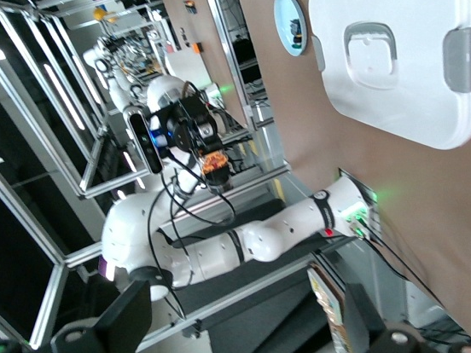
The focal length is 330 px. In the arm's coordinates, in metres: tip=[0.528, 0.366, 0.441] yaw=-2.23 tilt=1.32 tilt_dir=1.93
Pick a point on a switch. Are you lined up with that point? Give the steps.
Switch: at (214, 161)
Spot straight below the gripper: right of the image
Gap right in the image ≈ -0.215 m
Gap up in the image ≈ -0.237 m
Image right, in the arm's axes = (cos(yaw), sin(yaw)) = (cos(-2.23), sin(-2.23)) = (-0.612, -0.790)
Image up, in the arm's axes = (-sin(yaw), cos(yaw)) = (0.790, -0.612)
Move = gap right × image right + gap up × image up = -0.215 × (-0.612, -0.790) + (-0.237) × (0.790, -0.612) = (-0.056, 0.315) m
Target = tip + move = (0.528, 0.366) + (-0.056, 0.315) = (0.472, 0.681) m
Distance to move = √((-0.056)² + 0.315²) = 0.320 m
Lined up (within 0.02 m)? 0.320 ≥ 0.02, so no
